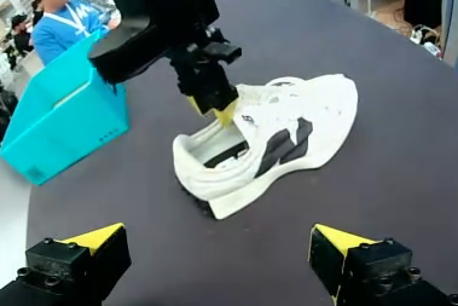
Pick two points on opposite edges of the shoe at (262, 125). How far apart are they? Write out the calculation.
Real size ≈ 12.8 cm
Endpoints: (241, 85), (288, 173)
Size in the image = √((288 − 241)² + (173 − 85)²) = 100 px
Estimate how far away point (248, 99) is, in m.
0.307
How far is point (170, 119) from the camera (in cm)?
50.2
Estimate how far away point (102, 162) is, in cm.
48.9
